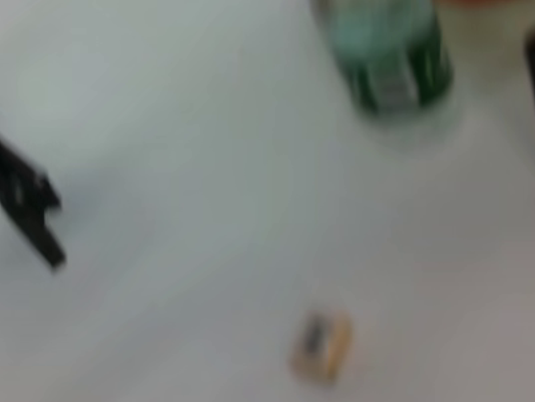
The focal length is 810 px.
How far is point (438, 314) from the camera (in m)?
0.407
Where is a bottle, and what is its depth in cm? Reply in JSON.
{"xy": [378, 24], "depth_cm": 41.0}
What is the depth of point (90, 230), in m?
0.553
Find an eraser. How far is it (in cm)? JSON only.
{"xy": [320, 347], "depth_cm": 41.0}
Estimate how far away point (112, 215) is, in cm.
55.4
